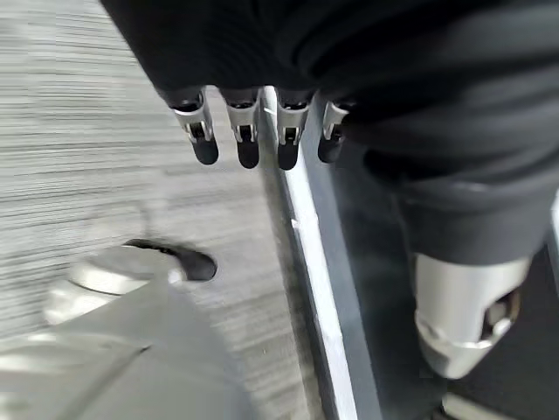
[request] Which is farther away in this picture, pixel 418,286 or pixel 144,183?
[reply] Between pixel 418,286 and pixel 144,183, the more distant from the lens is pixel 144,183.
[request] Now determine: pixel 138,152 or pixel 499,279, which is farther from the camera?
[reply] Seen from the camera, of pixel 138,152 and pixel 499,279 the further one is pixel 138,152.
[request] please estimate depth for pixel 173,247
[centimeters] No need to be exact.
[reply] In camera coordinates, pixel 173,247 has a depth of 57 cm.
[request] Which is nearer to the camera, would you say: pixel 489,325 or pixel 47,199?
[reply] From the camera's viewpoint, the closer of pixel 489,325 and pixel 47,199 is pixel 489,325.
